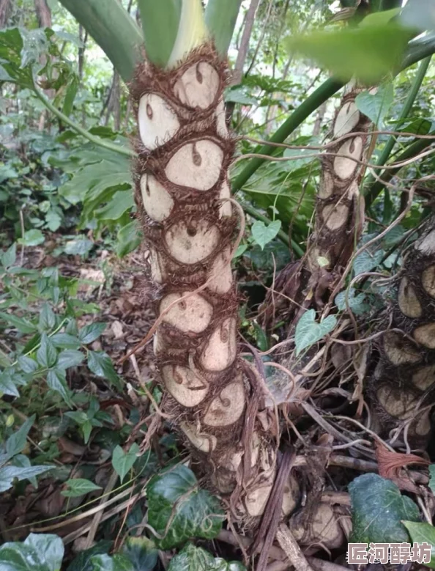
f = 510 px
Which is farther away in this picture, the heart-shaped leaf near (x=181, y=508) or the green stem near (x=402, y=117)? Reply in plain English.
Depth comparison of the heart-shaped leaf near (x=181, y=508) and the green stem near (x=402, y=117): the farther is the green stem.
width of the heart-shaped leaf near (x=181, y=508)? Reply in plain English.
The heart-shaped leaf near (x=181, y=508) is approximately 0.088 m in width.
